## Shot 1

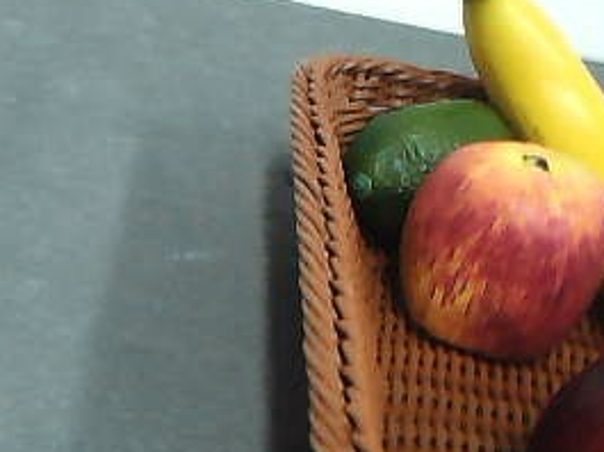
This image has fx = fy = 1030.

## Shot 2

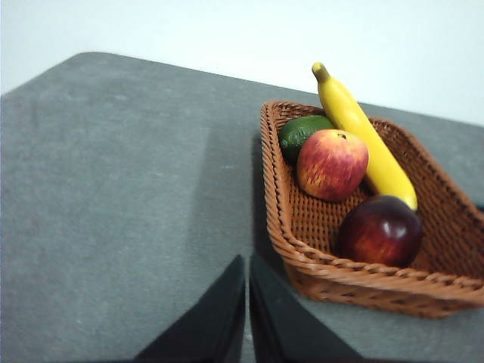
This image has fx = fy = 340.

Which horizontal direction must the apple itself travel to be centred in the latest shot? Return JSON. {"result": "left"}
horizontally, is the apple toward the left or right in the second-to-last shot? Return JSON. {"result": "right"}
